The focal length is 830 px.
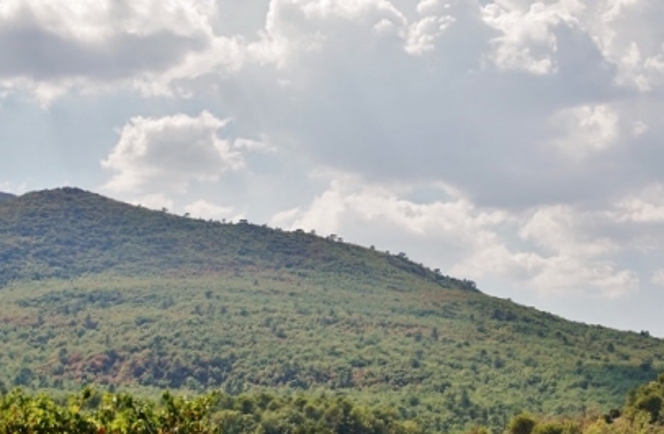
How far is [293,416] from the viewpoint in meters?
75.6

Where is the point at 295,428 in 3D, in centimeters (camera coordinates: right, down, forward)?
(-304, 1748, 6896)

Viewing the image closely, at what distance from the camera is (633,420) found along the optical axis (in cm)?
6963

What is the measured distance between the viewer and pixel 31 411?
43.4 feet

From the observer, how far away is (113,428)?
1266 cm

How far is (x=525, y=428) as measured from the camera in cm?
6540

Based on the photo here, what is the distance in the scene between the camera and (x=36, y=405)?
13627 mm

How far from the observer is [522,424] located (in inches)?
2587

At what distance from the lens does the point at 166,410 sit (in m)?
13.5

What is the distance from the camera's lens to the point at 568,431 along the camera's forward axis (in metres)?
63.2
